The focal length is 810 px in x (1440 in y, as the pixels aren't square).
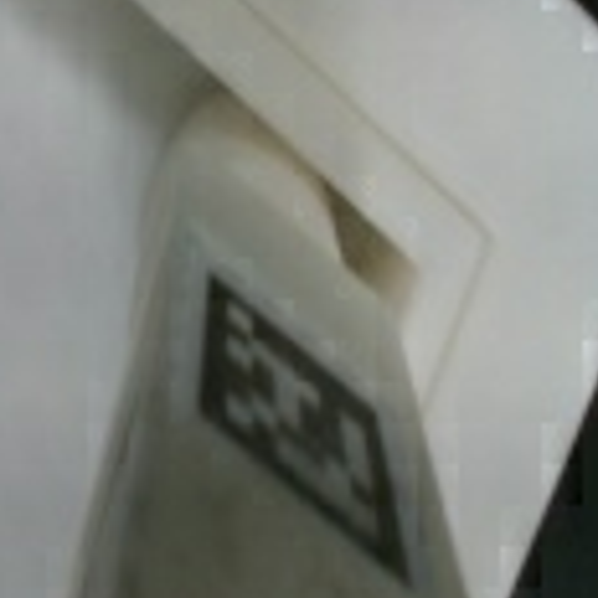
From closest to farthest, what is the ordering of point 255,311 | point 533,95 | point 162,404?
point 162,404
point 255,311
point 533,95

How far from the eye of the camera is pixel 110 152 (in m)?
0.14

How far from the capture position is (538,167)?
0.382 ft

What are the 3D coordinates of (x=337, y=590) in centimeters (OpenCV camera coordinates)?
(0.3, 1.3, 6.3)

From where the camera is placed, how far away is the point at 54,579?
152mm

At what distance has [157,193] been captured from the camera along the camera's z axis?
13.2cm

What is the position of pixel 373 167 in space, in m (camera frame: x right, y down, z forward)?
(0.010, -0.010, 0.114)

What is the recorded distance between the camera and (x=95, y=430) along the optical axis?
5.76 inches

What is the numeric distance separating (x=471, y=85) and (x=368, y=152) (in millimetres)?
15

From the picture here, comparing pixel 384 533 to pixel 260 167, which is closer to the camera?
pixel 384 533

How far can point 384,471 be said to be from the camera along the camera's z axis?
3.20 inches

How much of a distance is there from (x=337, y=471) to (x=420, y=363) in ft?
0.15

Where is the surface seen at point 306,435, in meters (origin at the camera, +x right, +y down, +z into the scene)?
(0.001, 0.007, 0.077)

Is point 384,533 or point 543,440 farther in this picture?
point 543,440

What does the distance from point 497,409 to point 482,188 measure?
19 mm

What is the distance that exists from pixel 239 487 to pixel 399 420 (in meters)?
0.03

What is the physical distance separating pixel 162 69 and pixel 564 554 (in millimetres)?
92

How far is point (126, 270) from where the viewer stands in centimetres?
14.1

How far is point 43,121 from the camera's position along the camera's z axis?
0.13 metres

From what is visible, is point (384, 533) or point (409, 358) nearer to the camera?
point (384, 533)

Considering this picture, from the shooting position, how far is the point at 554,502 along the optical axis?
16.0 cm

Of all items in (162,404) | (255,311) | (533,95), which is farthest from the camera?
(533,95)
